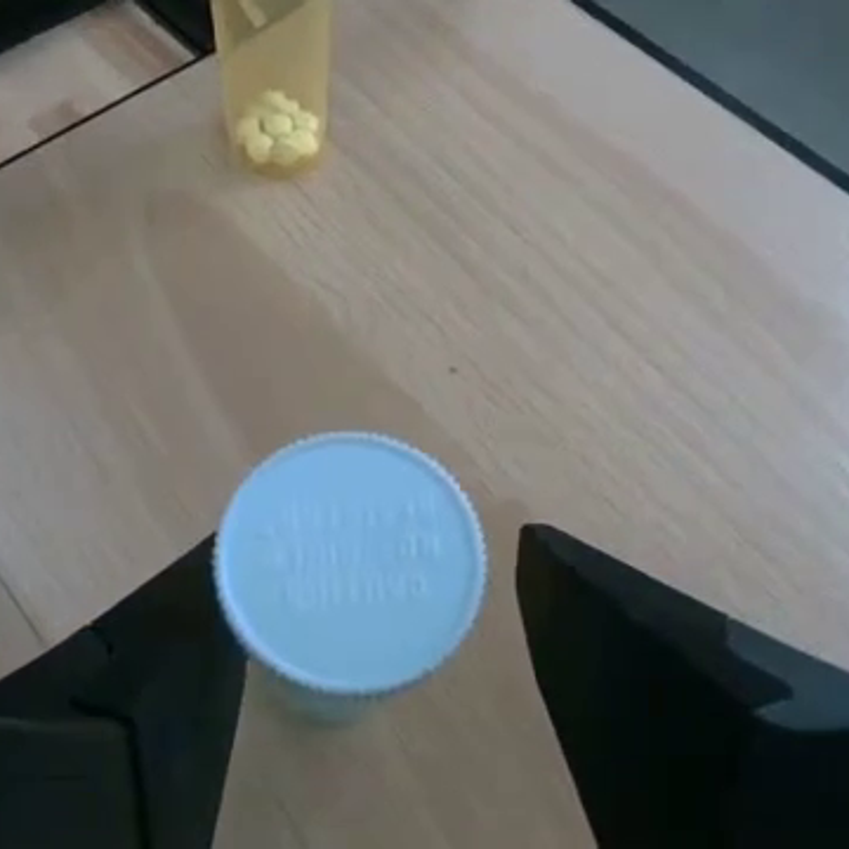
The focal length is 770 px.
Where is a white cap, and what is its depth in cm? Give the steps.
Location: (347, 543)
Endpoints: (215, 564), (484, 564)
Size in the image = 484 - 215 = 269 px
Physical size ~ 2.6 cm
Depth = focal length * physical size / size in the image = 770 * 2.6 / 269 = 7.4 cm
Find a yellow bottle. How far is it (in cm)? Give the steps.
Location: (286, 114)
Endpoints: (225, 88), (326, 88)
Size in the image = 326 - 225 = 101 px
Physical size ~ 2.1 cm
Depth = focal length * physical size / size in the image = 770 * 2.1 / 101 = 16.0 cm
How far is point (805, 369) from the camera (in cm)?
15.5
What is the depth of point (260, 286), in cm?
16.1
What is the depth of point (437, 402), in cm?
15.0
